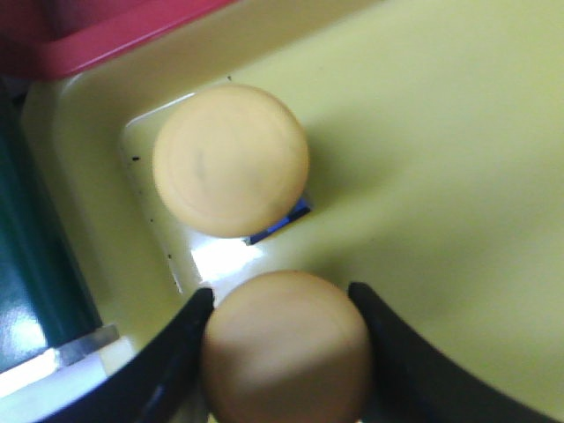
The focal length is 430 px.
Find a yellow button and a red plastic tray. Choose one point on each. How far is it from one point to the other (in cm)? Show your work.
Yellow button: at (232, 158), depth: about 10.2 cm
Red plastic tray: at (46, 25), depth: about 18.4 cm
Difference across the image: about 10.9 cm
Depth difference = 18.4 - 10.2 = 8.2 cm
Total distance = sqrt(difference across the image^2 + depth difference^2) = sqrt(10.9^2 + 8.2^2) = 13.6 cm
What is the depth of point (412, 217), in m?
0.172
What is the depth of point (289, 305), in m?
0.092
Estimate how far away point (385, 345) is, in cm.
8.3
